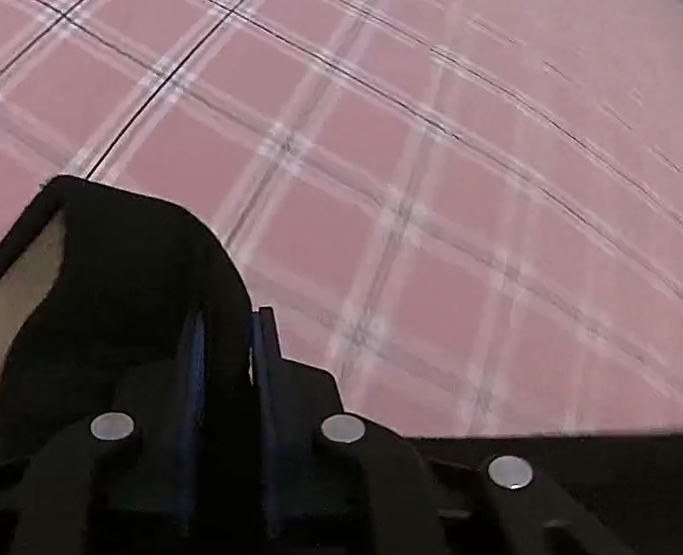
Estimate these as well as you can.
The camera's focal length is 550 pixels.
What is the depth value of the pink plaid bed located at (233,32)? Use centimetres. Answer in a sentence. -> The depth of the pink plaid bed located at (233,32) is 32.0 centimetres.
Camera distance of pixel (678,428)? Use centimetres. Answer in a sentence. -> Pixel (678,428) is at a depth of 34.0 centimetres.
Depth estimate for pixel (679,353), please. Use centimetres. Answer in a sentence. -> Pixel (679,353) appears at a camera distance of 37.3 centimetres.
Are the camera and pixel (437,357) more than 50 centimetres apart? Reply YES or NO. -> NO
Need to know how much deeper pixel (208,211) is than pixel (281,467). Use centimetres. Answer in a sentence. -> The depth of pixel (208,211) minus the depth of pixel (281,467) comes out to 18.5 centimetres.
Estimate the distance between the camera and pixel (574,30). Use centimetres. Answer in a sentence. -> In this image, the depth of pixel (574,30) is roughly 53.9 centimetres.
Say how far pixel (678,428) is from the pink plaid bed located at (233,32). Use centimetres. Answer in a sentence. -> The distance of pixel (678,428) from the pink plaid bed located at (233,32) is about 42.2 centimetres.
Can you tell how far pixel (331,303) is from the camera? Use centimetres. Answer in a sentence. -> Relative to the camera, pixel (331,303) sits at a depth of 26.8 centimetres.
